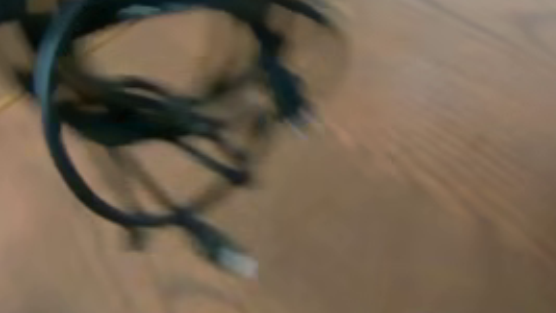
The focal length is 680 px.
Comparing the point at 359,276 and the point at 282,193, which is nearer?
the point at 359,276

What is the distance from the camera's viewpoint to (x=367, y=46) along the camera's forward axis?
808 mm

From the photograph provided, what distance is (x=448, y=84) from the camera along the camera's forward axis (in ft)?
2.294

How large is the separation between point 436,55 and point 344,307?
0.328 m

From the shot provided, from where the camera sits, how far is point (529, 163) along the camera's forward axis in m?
0.579

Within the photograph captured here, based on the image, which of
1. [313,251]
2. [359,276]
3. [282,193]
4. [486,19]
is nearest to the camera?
[359,276]

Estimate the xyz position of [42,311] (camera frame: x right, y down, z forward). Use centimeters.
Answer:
(-22.3, 15.0, 69.3)

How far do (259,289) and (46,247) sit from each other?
0.912 feet

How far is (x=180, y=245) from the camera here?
2.244 feet

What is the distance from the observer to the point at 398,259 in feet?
1.850

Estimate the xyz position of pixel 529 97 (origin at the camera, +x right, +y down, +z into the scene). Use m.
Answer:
(0.249, -0.059, 0.640)

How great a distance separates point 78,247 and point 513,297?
0.457 meters

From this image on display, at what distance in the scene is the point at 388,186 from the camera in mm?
629

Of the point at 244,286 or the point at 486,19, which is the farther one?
the point at 486,19

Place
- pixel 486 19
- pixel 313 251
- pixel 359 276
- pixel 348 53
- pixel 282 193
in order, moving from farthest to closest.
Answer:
pixel 348 53 → pixel 486 19 → pixel 282 193 → pixel 313 251 → pixel 359 276

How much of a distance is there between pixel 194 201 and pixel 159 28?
0.400 meters

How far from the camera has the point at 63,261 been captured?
0.735 meters

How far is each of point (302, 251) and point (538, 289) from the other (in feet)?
0.699

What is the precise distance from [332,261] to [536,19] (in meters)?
0.366

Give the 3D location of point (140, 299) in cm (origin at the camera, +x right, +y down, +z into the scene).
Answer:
(-12.4, 13.2, 65.1)

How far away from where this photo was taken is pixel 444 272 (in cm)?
53.6

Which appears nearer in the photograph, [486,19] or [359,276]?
[359,276]

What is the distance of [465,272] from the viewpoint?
0.528 metres
